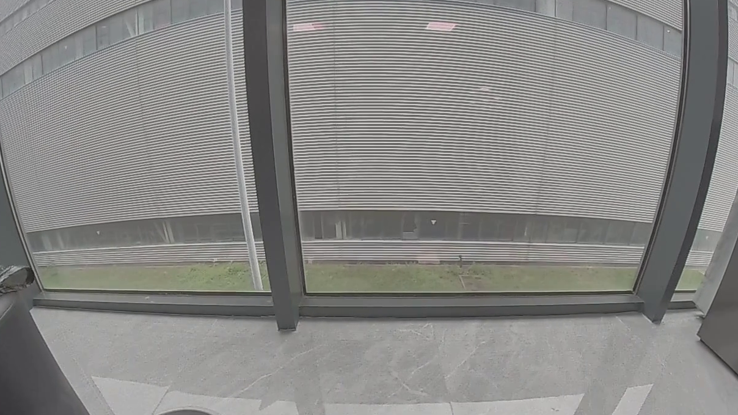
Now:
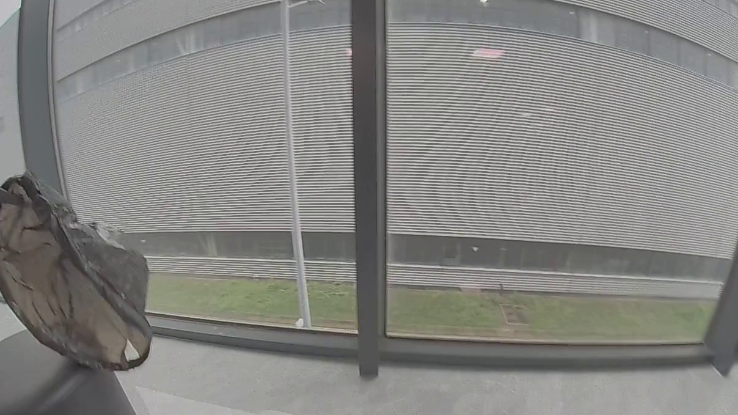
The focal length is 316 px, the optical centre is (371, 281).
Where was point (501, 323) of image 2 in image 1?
[424, 282]
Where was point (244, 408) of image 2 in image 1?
[164, 370]
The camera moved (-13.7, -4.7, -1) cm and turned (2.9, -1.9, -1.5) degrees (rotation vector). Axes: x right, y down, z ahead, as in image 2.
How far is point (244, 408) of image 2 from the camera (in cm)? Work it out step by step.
Same point in image 1: (164, 370)
Lens distortion: too large to triangulate
Estimated depth: about 50.9 cm
